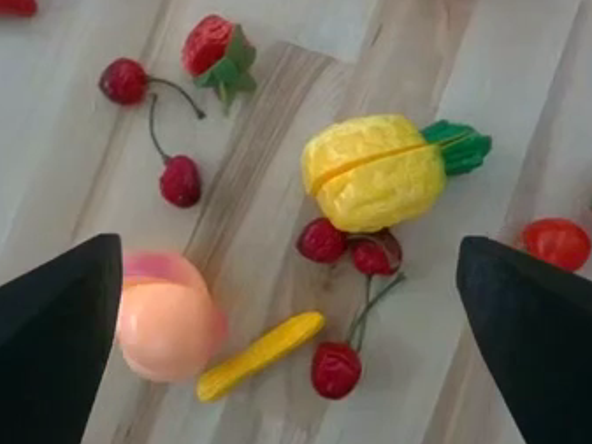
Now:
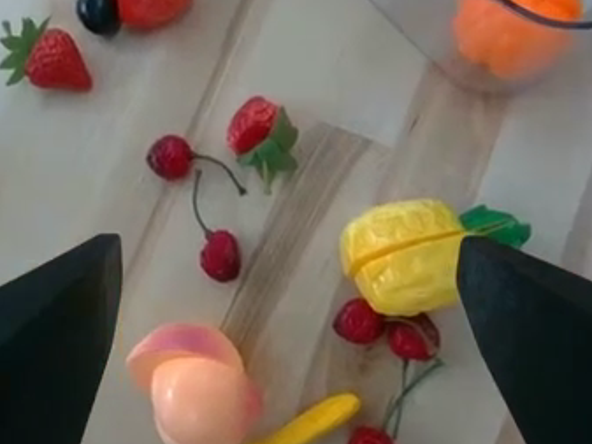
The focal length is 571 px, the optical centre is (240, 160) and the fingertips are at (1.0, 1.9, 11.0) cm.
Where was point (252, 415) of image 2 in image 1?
[217, 336]
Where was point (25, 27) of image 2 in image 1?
out of view
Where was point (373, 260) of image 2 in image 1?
[334, 177]
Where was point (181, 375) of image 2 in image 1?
[145, 302]
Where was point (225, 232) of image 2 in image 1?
[184, 157]
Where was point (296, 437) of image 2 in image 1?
[262, 356]
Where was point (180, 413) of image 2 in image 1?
[145, 338]
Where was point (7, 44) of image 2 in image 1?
out of view
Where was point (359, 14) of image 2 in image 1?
out of view
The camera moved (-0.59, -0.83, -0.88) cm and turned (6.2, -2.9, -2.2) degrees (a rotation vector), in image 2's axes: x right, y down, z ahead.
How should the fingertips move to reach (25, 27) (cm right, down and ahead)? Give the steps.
Match in image 1: out of view, so can't triangulate
Depth: about 30.4 cm
Right of the camera = (x - centre x) * depth / focal length = (25 - 240) * 30.4 / 571 = -11.4 cm
Down from the camera = (y - centre y) * depth / focal length = (27 - 160) * 30.4 / 571 = -7.1 cm
Offset = (right, down, depth) - fingertips = (-11.4, -7.1, 30.4) - (1.0, 1.9, 11.0) = (-12.4, -9.0, 19.4) cm
Would closing now pinch that exact spot? no
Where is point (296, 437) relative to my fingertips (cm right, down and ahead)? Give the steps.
Match in image 1: (262, 356)
Lens distortion: small
Corrected for the turn = (262, 356) rotated by (-6.2, 2.9, 2.2) degrees = (284, 430)
Disparity in x = 284 - 296 = -12 px
Pixels from centre = 284 - 240 = 44 px
Depth = (focal length * move right - pixels from centre * move ahead) / disparity = (571 * (-0.59) - 44 * (-0.88)) / (-12) = (-336.89 - (-38.72)) / (-12) = -298.17 / (-12) = 24.8 cm
Right of the camera: about 2.4 cm
Down from the camera: about 12.2 cm
Offset = (right, down, depth) - fingertips = (2.4, 12.2, 24.8) - (1.0, 1.9, 11.0) = (1.4, 10.3, 13.8) cm
Would closing now pinch that exact spot? no
